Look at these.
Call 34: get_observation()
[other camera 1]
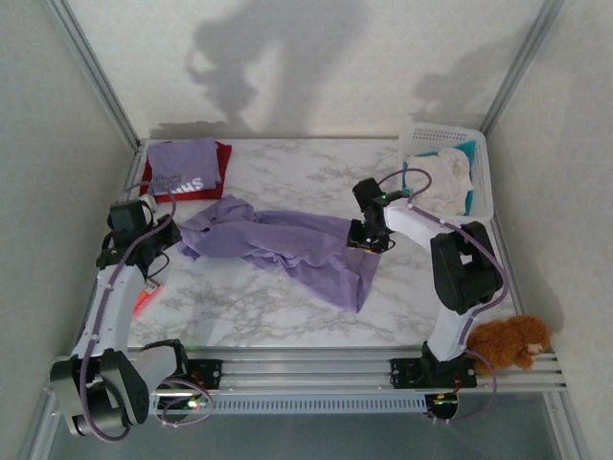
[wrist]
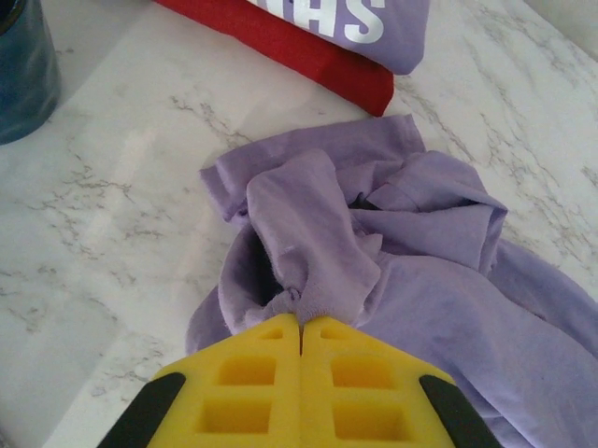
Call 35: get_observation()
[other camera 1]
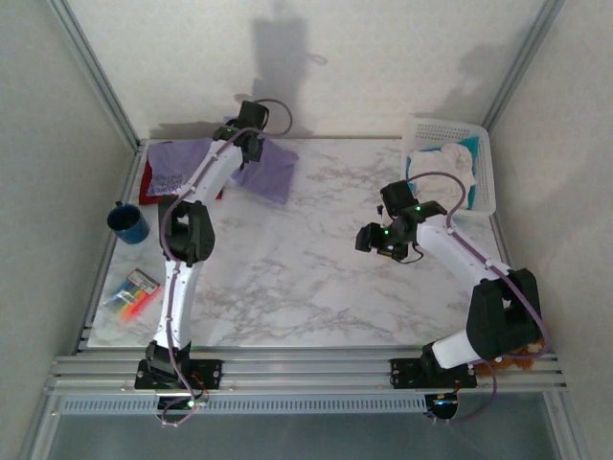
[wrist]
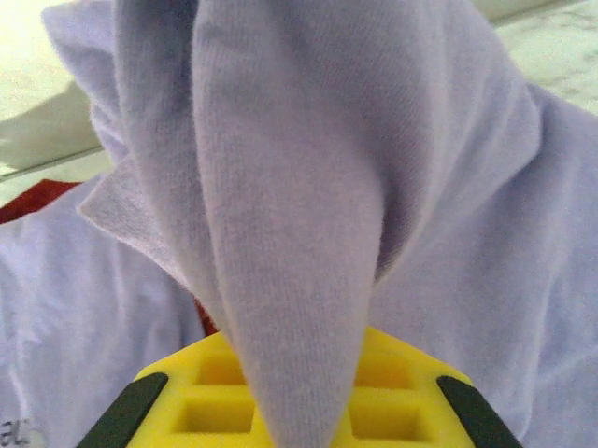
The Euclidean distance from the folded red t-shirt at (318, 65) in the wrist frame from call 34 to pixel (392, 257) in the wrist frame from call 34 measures 5.9 inches.
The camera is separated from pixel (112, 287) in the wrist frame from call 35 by 8.0 inches.
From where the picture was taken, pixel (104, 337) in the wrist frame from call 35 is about 8.0 inches away.
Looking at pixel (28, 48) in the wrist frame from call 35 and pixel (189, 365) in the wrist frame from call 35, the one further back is pixel (28, 48) in the wrist frame from call 35.
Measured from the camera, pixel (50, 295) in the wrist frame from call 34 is 7.7 inches away.
